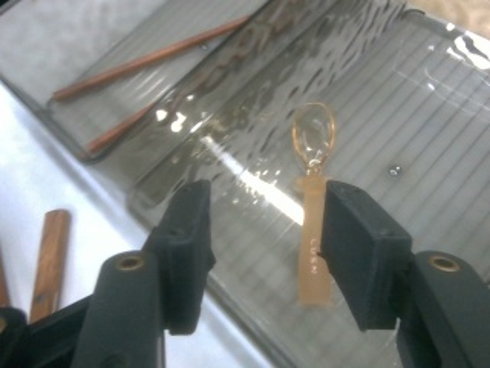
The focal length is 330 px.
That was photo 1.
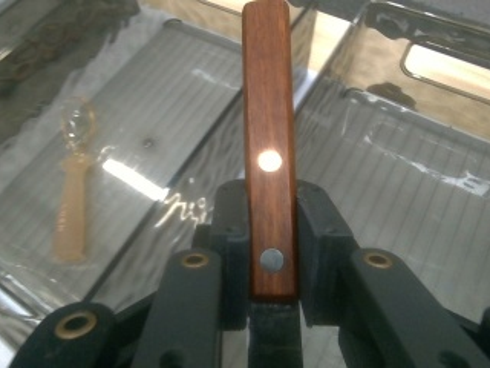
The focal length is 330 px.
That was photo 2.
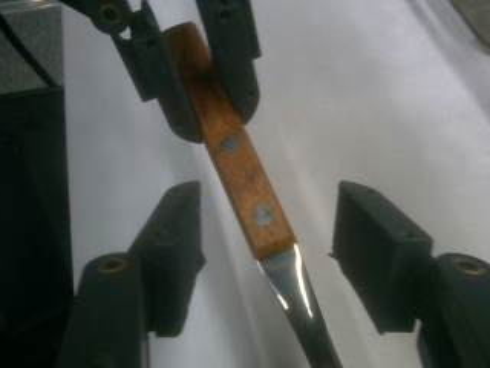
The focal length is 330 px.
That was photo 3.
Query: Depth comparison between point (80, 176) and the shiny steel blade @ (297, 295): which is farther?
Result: point (80, 176)
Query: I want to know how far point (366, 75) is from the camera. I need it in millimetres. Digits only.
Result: 185
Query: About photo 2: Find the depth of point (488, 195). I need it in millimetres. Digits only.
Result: 229
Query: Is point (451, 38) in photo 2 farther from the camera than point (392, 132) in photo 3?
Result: yes
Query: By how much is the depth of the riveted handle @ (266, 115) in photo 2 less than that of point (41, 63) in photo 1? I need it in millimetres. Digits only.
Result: 177
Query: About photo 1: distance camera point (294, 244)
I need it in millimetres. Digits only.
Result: 208
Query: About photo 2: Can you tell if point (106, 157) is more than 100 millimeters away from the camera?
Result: yes
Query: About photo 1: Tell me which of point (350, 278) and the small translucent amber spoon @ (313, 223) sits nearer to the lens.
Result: point (350, 278)
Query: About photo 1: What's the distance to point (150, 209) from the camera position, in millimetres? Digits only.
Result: 159
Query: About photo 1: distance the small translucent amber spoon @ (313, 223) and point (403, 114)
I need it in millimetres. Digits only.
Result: 105
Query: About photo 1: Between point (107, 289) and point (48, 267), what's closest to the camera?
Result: point (107, 289)
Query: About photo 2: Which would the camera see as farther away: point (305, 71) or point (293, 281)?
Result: point (305, 71)
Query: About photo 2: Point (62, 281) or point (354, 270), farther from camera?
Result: point (62, 281)
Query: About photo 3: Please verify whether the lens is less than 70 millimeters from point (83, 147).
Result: no
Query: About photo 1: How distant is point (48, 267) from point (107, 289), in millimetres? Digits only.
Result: 189
